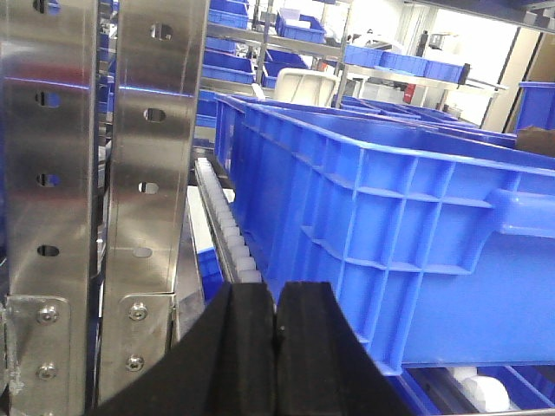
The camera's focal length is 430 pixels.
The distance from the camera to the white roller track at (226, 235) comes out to 56.1cm.
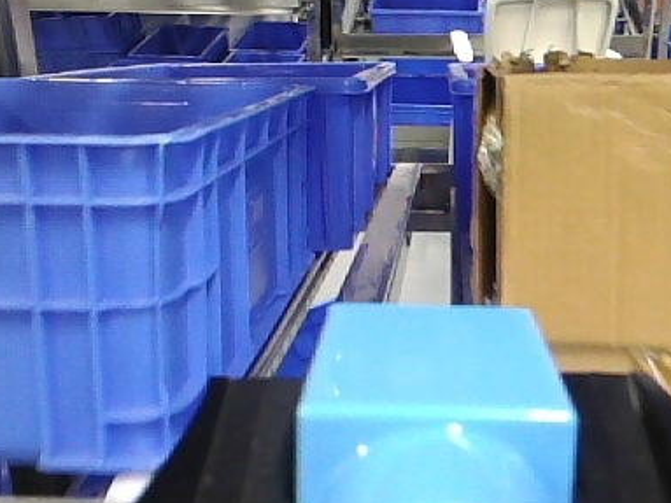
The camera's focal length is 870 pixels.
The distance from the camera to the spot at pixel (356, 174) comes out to 84.5cm.
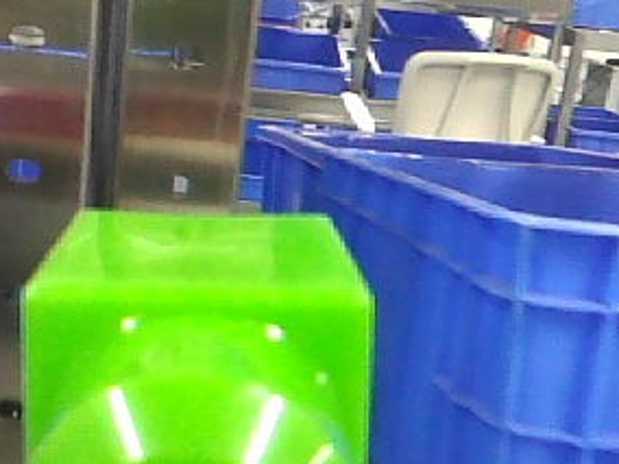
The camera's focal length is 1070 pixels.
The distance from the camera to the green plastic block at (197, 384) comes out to 8.8cm.
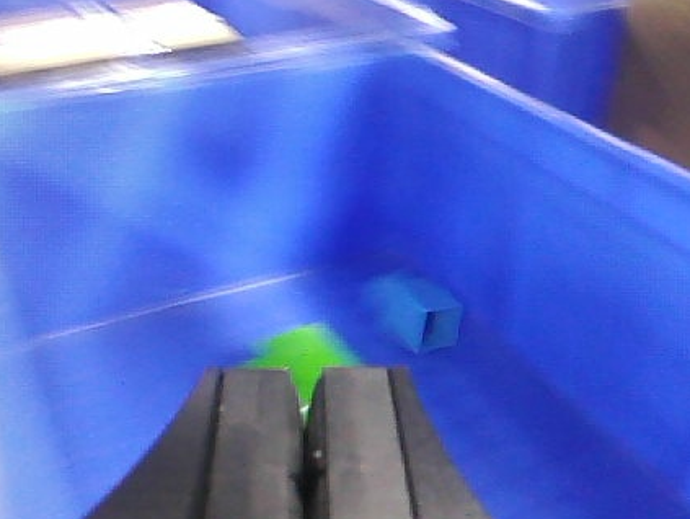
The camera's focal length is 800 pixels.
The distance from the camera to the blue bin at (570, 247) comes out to 45.4cm.
